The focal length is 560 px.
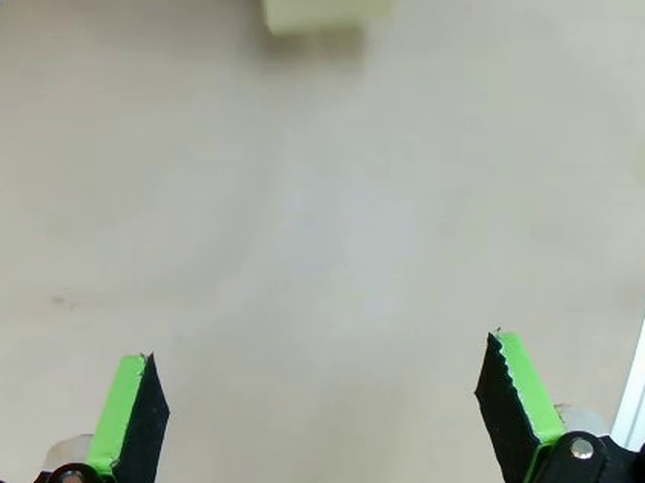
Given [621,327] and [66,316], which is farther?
[621,327]

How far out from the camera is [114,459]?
102 millimetres

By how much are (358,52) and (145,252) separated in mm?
222

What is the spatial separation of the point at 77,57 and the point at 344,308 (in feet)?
0.939

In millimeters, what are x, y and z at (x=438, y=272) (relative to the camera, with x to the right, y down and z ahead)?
(84, 22, 398)

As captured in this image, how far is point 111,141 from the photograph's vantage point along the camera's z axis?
0.391 m

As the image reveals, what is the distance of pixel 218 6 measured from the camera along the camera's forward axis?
0.414 meters

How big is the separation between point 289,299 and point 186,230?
0.088m

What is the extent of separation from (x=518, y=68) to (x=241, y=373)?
0.326 metres

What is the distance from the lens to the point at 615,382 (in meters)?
0.400

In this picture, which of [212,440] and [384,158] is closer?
[212,440]

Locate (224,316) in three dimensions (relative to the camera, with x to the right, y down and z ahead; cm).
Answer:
(-6.7, 5.3, 38.0)

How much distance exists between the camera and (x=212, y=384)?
37.2 centimetres

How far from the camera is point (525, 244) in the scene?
40.8 centimetres

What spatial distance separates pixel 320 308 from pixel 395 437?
4.23 inches

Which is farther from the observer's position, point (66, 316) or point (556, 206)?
point (556, 206)

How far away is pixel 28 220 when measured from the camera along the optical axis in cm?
37.6

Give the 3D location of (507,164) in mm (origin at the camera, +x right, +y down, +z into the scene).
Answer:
(145, -59, 416)

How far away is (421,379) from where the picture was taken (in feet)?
1.266

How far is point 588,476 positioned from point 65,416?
36.7 cm

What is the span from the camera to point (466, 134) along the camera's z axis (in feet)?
1.366
